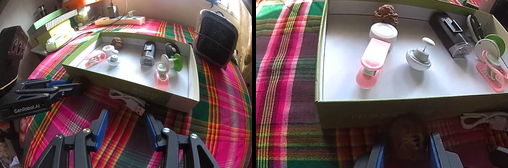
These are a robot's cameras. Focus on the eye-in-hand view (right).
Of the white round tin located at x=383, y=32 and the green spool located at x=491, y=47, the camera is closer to the white round tin.
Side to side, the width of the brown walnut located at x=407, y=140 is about 2.5 cm.
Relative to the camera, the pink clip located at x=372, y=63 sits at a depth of 13.4 cm.
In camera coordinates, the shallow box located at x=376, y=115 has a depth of 11.9 cm.
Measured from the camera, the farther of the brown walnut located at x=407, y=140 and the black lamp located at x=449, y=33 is the black lamp.
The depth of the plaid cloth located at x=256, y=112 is 10.9 cm.
